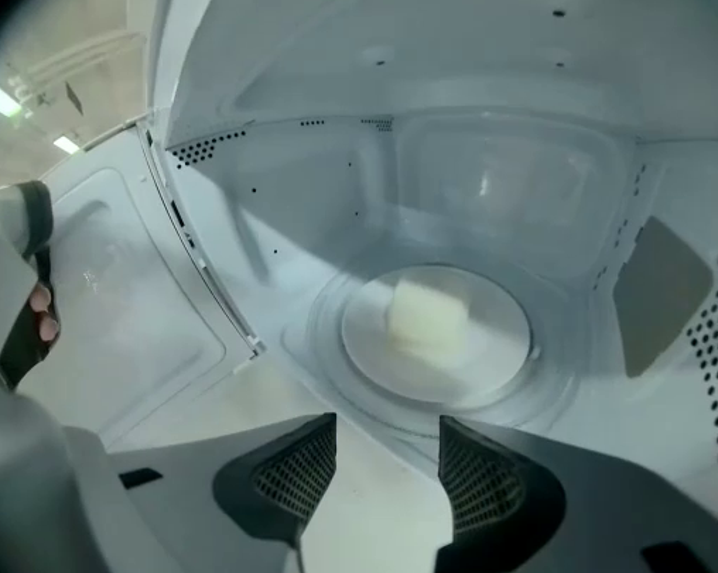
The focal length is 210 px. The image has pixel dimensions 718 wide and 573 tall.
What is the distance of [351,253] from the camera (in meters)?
0.290

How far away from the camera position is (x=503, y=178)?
192mm

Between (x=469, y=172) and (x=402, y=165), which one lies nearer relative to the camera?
(x=469, y=172)

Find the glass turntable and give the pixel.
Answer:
[499, 370]

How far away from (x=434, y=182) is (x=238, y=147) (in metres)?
0.223

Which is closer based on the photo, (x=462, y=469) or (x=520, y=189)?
(x=462, y=469)

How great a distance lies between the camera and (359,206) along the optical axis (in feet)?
0.937

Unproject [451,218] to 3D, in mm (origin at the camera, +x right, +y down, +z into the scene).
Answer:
(121, -95, 264)

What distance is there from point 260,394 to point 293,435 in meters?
0.175

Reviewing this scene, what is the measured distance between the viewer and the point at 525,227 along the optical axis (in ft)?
0.651

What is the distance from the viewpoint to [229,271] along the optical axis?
0.190 meters

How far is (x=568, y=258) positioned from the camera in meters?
0.171

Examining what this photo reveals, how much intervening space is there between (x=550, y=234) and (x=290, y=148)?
28.4cm

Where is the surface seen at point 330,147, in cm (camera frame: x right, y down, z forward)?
(-3.5, -15.2, 21.7)

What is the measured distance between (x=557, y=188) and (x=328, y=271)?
0.904 ft

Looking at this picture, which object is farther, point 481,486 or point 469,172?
point 469,172

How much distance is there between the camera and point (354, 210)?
28.2cm

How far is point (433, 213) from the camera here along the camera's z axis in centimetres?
28.1
